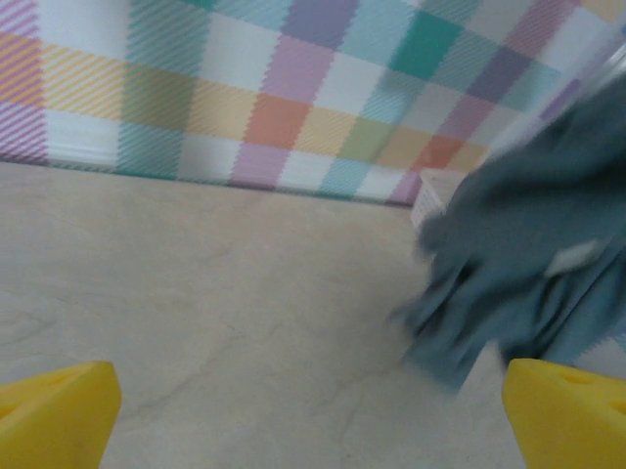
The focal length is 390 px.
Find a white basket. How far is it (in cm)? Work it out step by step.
Location: (440, 183)
Endpoints: (413, 222), (444, 170)
Apparent span = √((444 - 413)² + (222 - 170)²) = 61 px
Physical span ≈ 12.2 cm
Depth = focal length × physical span / apparent span = 390 × 12.2 / 61 = 78.0 cm
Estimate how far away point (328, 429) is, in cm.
44.0
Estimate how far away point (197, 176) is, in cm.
63.2
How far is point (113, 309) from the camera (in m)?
0.430
